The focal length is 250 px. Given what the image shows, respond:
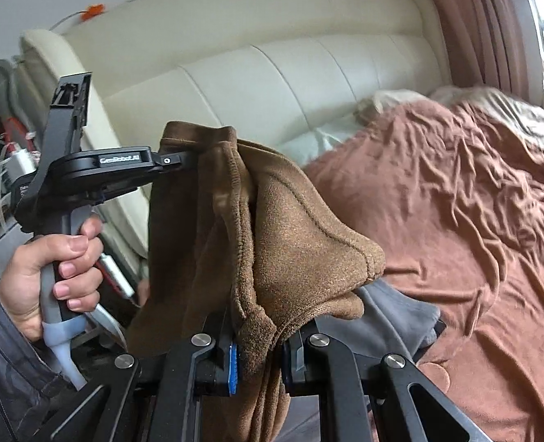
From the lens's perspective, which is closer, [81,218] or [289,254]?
[289,254]

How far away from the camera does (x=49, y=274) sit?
143 millimetres

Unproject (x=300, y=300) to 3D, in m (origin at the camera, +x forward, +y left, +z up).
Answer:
(0.088, -0.010, -0.027)

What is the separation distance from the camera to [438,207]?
0.427 metres

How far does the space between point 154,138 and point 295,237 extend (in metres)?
0.639

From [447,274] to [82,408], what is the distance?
42.4 centimetres

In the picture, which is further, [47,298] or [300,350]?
[47,298]

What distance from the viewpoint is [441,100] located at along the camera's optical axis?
2.450 feet

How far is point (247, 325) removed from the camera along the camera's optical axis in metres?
0.083

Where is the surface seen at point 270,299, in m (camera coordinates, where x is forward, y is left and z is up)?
(0.092, 0.000, -0.028)

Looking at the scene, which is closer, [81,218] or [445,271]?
[81,218]

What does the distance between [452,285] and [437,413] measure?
1.130 feet

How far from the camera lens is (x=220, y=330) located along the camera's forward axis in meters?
0.082

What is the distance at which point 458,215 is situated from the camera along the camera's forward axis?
1.313 ft

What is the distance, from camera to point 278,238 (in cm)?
10.9

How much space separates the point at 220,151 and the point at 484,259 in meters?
0.429

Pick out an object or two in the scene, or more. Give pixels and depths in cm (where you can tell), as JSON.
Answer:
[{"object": "small brown fleece garment", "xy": [295, 238], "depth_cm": 10.9}, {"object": "grey cloth", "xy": [402, 312]}]

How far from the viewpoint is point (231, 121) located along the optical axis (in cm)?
66.9
